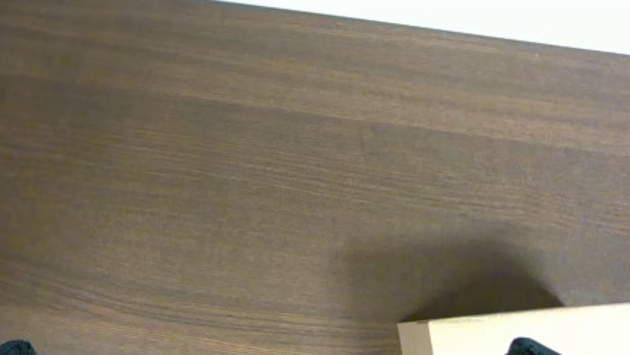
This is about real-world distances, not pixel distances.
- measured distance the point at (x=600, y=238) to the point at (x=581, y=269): 2 inches
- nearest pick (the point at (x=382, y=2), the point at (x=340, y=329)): the point at (x=340, y=329)
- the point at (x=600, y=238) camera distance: 22 inches
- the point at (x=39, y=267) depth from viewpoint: 19 inches
